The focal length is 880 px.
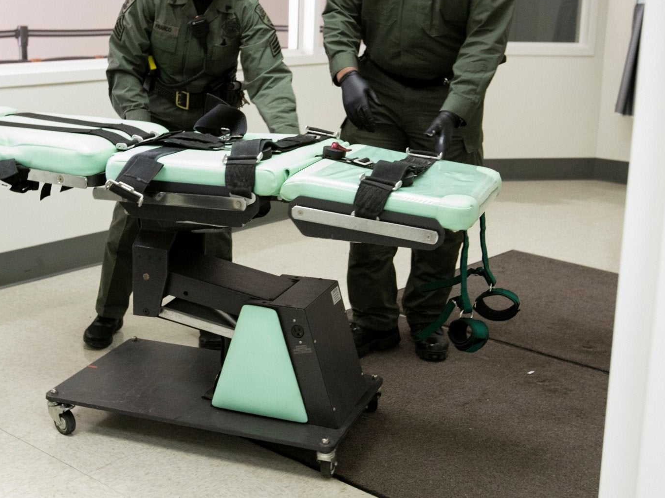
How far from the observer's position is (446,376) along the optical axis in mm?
2907

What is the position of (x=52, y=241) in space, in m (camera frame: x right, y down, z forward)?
(-1.21, -0.03, 3.72)

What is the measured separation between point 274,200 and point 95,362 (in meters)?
0.88

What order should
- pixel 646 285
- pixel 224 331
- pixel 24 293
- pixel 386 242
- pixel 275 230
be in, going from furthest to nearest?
1. pixel 275 230
2. pixel 24 293
3. pixel 224 331
4. pixel 386 242
5. pixel 646 285

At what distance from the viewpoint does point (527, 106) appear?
5974 millimetres

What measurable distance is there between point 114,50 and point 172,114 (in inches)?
10.9

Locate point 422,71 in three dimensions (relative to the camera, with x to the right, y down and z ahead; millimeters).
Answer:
(291, -580, 2880)

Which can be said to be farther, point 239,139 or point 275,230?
point 275,230

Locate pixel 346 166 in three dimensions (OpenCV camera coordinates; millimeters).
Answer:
(33, -199, 2114)

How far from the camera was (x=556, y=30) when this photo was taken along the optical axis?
20.0ft

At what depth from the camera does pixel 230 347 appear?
2271mm

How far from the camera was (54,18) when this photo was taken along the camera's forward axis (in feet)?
13.0

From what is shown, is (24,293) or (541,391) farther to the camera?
(24,293)

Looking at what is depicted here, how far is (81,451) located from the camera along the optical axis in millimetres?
2329

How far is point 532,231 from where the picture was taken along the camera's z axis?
4851 mm

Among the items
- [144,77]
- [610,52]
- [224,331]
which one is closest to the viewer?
[224,331]

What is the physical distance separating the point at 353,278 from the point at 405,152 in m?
0.52

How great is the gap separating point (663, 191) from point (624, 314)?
0.36ft

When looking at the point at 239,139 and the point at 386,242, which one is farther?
the point at 239,139

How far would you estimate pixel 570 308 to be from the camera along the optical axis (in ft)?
12.0

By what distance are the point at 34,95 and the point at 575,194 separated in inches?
141

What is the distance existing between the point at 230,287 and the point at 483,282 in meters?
1.76

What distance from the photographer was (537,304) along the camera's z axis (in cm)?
368
